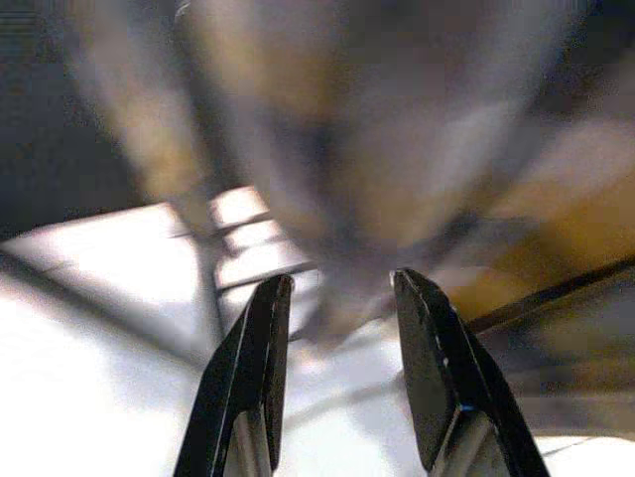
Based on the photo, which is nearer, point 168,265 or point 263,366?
point 263,366

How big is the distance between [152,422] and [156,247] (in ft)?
0.98

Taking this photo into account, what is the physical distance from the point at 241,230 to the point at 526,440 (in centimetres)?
72.8

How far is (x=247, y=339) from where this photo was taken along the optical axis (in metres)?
0.08

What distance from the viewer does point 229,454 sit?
0.204 ft

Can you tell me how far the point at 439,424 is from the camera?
7.3cm

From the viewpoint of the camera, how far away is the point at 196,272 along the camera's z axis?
740 millimetres

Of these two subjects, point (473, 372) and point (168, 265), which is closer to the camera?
point (473, 372)

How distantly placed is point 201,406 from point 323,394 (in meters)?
0.64

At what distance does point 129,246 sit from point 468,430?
2.581 feet

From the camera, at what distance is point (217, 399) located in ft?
0.22

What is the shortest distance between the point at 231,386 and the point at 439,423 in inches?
1.48

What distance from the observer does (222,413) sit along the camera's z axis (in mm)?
66

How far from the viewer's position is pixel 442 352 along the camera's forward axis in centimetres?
7.7

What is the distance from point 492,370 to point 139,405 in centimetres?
69.2

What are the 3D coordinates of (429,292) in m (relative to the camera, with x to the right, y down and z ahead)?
(0.023, 0.011, 0.090)

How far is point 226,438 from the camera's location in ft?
0.21

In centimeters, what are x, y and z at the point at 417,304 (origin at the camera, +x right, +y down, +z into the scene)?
(2.1, 1.4, 9.2)

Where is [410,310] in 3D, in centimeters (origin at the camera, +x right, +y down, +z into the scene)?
(2.0, 1.6, 9.6)

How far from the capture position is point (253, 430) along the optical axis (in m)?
0.07
